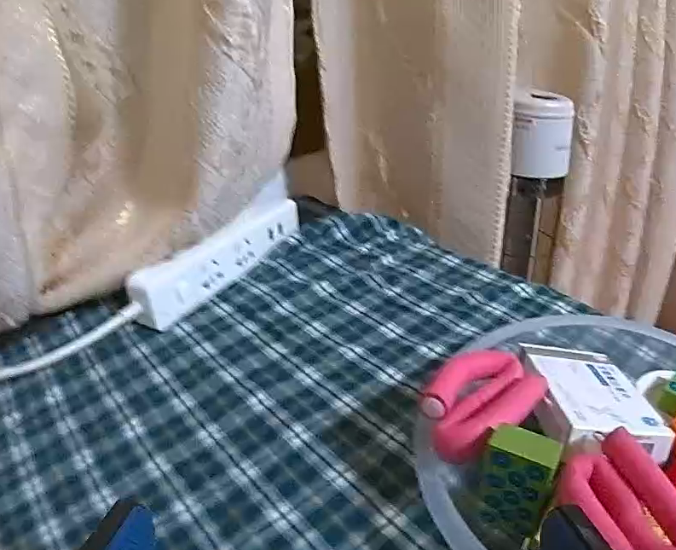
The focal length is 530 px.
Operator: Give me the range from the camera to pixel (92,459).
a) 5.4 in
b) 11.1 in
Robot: b
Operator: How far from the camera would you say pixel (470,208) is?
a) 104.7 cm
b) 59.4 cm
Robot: b
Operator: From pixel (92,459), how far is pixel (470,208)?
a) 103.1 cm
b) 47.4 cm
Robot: b
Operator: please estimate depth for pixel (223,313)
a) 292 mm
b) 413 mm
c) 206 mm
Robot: b
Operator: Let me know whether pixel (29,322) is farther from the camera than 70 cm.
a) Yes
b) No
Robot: b
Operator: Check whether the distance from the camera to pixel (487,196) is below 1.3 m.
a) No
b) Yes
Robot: b
